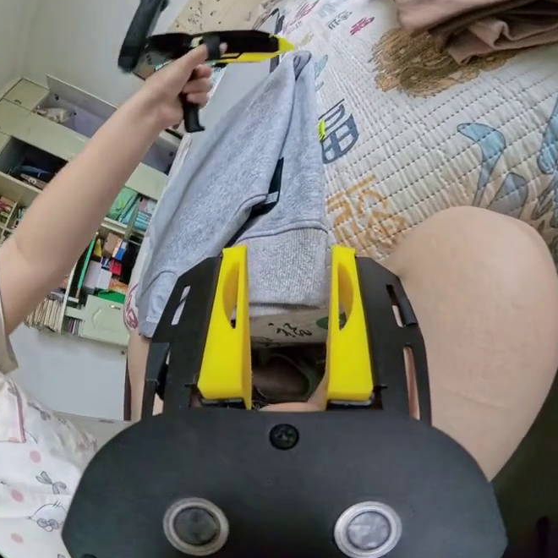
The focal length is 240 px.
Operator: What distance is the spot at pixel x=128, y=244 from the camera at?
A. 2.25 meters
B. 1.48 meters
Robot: A
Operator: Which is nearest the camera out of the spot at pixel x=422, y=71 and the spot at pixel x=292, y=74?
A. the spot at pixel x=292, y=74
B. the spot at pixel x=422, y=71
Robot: B
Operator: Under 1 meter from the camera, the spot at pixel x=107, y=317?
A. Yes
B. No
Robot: B
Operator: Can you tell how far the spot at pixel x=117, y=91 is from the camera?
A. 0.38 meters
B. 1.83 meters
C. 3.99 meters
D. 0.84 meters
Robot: B
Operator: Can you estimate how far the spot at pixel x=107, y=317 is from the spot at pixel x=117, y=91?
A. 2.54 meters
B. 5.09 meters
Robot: A
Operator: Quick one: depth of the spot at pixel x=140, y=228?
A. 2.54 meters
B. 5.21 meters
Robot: A
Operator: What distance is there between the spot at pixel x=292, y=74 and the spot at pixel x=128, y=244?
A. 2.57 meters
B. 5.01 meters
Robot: A
